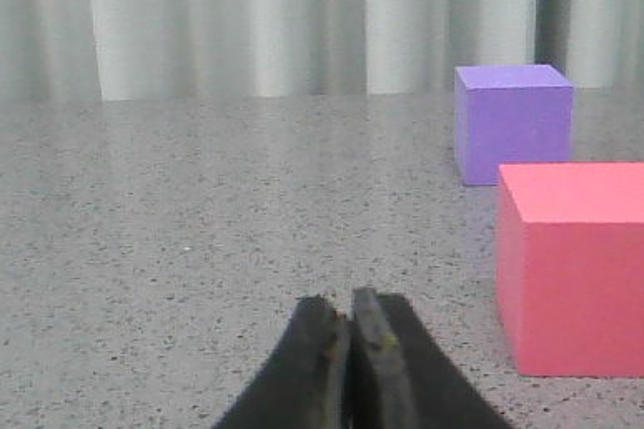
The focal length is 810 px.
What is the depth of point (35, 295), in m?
0.37
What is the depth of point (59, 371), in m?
0.31
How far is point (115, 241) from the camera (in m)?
0.42
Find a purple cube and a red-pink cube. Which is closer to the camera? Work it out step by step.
Purple cube: at (515, 108), depth: about 46.8 cm
Red-pink cube: at (599, 238), depth: about 27.7 cm
Compare the depths: 27.7 < 46.8
Closer to the camera: red-pink cube
